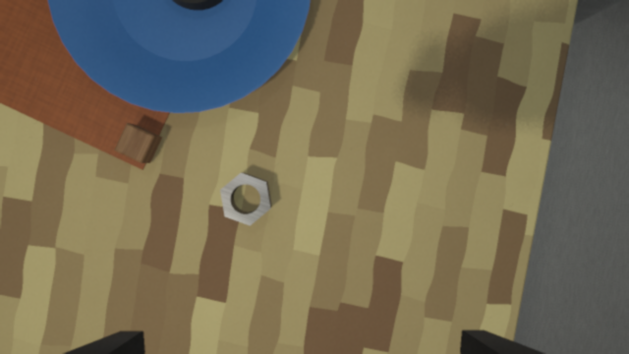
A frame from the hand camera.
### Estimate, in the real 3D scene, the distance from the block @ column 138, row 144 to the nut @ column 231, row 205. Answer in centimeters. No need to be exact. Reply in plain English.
I'd say 9 cm.

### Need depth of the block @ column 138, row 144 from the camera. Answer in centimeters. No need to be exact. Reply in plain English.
Close to 39 cm.

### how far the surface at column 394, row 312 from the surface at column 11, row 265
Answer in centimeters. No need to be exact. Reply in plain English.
Approximately 34 cm.

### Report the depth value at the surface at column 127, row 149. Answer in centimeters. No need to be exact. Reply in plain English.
It's 39 cm away.

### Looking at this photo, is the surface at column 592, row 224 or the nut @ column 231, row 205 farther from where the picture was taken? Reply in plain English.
It would be the surface at column 592, row 224.

